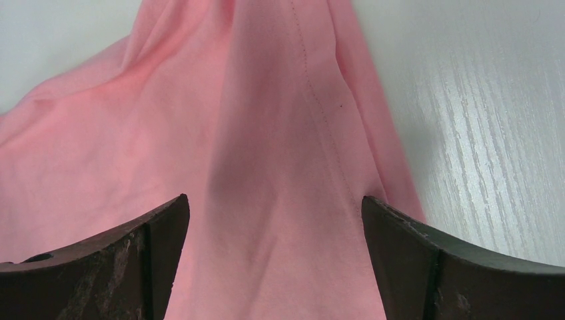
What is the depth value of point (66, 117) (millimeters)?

Around 208 millimeters

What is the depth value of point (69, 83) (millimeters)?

Around 193 millimeters

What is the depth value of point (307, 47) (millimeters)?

Around 144 millimeters

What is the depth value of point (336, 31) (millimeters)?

Around 139 millimeters

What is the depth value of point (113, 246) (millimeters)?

Around 82 millimeters

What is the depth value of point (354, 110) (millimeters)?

Around 144 millimeters

